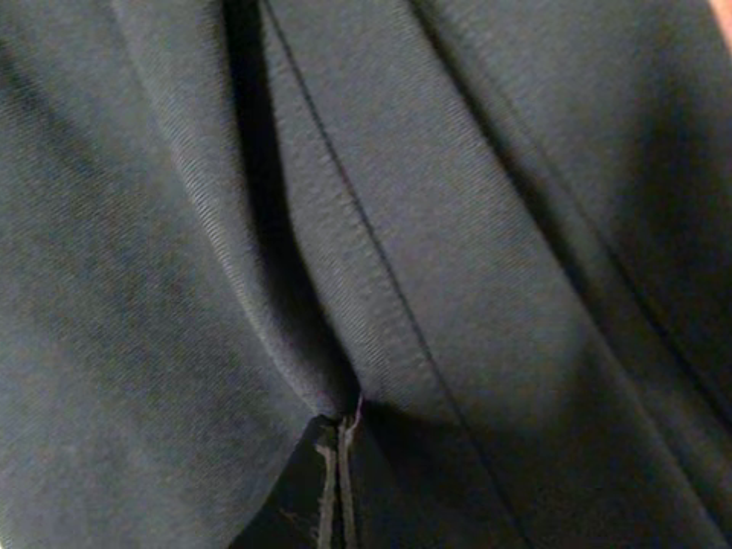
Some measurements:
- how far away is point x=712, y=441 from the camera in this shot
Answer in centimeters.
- It's 10.9 centimeters away.
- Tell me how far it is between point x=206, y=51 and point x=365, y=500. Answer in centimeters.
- 8.2 centimeters or so.
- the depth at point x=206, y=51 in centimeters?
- It's 9.1 centimeters away.
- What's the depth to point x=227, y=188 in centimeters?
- Roughly 9.2 centimeters.
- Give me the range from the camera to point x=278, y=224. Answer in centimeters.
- 9.5 centimeters, roughly.
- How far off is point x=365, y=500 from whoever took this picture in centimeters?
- Point x=365, y=500 sits about 6.4 centimeters away.
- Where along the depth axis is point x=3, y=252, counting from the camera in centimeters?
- Around 9.2 centimeters.
